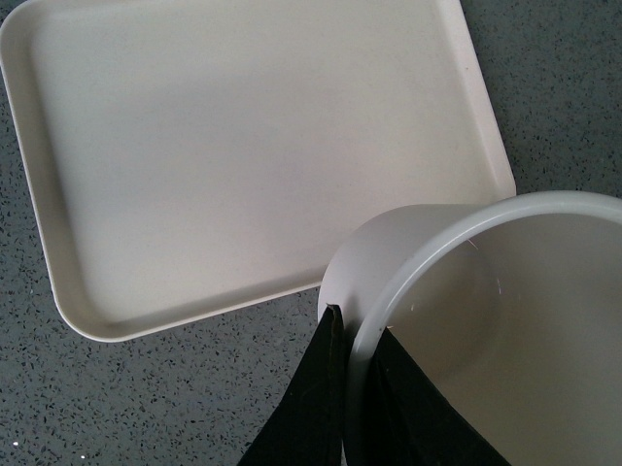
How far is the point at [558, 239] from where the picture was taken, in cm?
12.0
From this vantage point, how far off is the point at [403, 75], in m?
0.275
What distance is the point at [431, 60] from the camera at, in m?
0.279
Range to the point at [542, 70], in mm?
291
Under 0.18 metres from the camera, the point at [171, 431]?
No.
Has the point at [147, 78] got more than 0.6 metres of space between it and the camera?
No.
